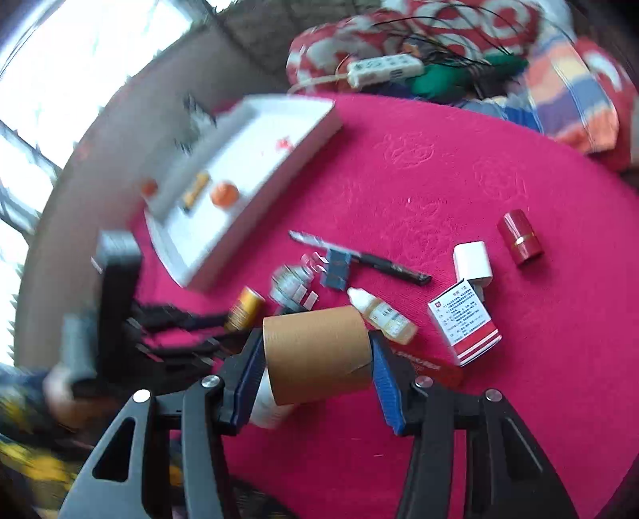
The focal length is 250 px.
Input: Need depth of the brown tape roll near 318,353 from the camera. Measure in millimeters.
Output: 101 millimeters
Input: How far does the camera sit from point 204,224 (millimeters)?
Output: 345 millimeters
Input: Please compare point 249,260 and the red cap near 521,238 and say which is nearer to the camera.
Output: the red cap near 521,238
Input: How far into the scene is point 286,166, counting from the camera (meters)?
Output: 0.266 meters
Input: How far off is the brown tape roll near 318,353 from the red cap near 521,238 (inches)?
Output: 6.6 inches
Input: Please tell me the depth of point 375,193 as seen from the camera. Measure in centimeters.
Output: 23.7 centimeters
